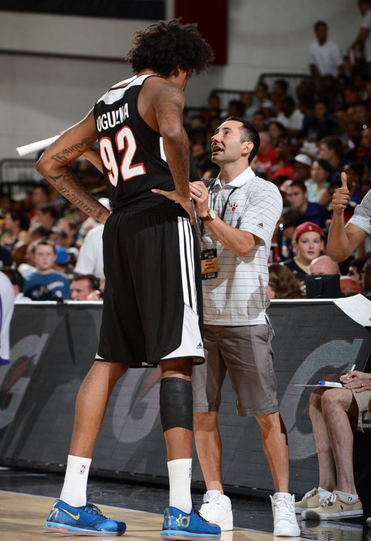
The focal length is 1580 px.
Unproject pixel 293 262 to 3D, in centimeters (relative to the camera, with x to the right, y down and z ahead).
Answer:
(99, -7, 1437)

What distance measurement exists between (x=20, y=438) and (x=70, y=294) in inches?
182

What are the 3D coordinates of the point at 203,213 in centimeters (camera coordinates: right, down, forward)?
(8, -27, 730)

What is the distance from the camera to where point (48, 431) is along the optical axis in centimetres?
1216

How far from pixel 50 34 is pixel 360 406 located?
25.8 meters

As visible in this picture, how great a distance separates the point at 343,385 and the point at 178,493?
85.8 inches

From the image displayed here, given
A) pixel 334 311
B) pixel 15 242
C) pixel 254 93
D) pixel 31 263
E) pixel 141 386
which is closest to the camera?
pixel 334 311

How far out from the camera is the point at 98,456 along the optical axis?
1150cm

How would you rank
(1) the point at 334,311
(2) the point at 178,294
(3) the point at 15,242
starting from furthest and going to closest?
(3) the point at 15,242 → (1) the point at 334,311 → (2) the point at 178,294

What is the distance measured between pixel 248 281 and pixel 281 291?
12.5 feet

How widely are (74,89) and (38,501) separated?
85.0 feet

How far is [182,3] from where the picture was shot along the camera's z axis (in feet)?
111

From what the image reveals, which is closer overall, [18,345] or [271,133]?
[18,345]

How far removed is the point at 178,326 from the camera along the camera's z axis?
22.3ft

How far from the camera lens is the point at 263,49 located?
113 ft

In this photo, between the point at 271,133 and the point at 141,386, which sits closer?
the point at 141,386

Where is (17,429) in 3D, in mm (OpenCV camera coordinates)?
(-1347, 1277, 12641)

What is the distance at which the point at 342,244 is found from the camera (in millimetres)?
8328

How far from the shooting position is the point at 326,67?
103 ft

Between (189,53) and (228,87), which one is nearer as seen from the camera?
(189,53)

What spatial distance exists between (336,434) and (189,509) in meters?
2.20

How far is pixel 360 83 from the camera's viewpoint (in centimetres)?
2744

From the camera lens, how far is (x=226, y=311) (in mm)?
8016
